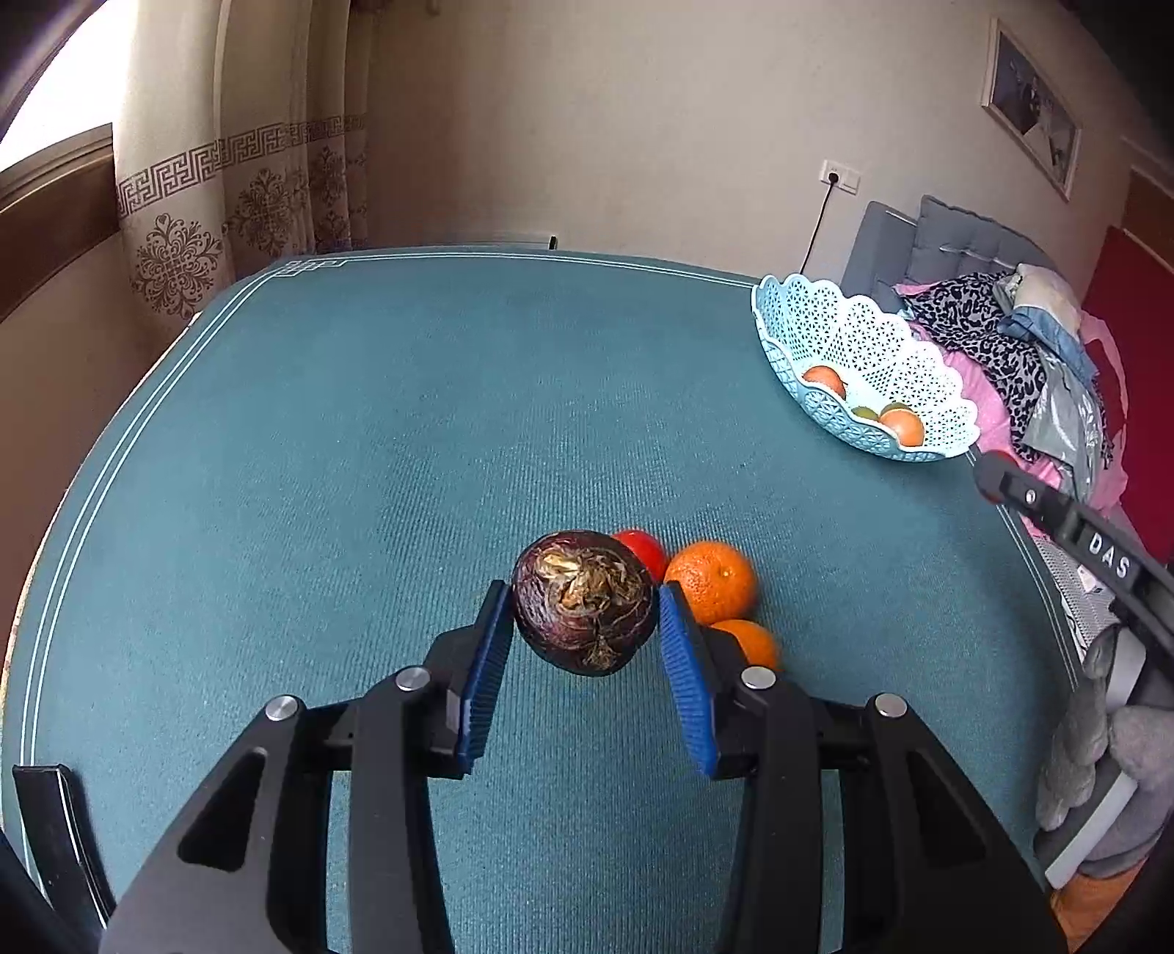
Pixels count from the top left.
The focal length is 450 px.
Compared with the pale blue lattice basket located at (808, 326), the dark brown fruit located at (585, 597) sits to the left in the photo.
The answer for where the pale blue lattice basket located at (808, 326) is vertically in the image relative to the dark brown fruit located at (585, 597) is up.
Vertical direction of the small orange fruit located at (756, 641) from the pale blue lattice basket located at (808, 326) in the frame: down
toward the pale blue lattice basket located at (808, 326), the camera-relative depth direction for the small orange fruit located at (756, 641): farther
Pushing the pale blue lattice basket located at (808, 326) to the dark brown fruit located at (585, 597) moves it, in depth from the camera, closer
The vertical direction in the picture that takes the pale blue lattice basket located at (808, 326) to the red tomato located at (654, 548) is down.
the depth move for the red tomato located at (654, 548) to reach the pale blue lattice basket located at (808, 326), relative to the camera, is farther
